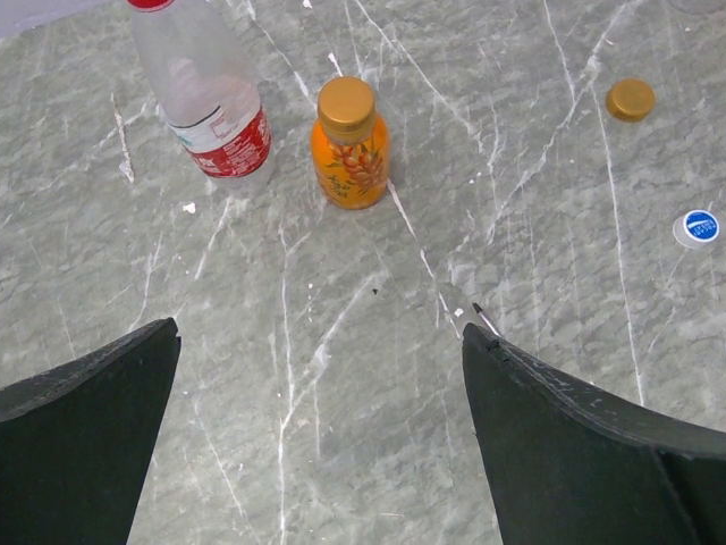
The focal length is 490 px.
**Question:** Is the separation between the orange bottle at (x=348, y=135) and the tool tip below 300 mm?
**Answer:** yes

